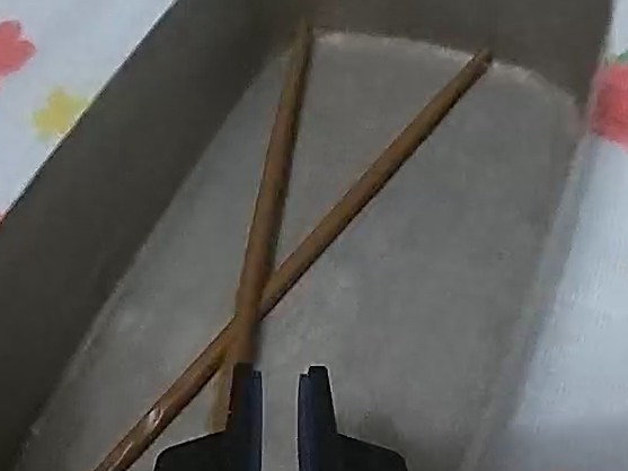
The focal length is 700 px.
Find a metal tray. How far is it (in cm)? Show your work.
Position in the image: (100, 285)
Endpoints: (83, 115), (505, 416)
Apparent size = √((505 − 83)² + (416 − 115)²) = 518 px
Physical size ≈ 13.6 cm
Depth = focal length × physical size / apparent size = 700 × 13.6 / 518 = 18.4 cm
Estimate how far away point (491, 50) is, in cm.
22.6
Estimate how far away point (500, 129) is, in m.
0.21
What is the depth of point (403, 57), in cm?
24.0
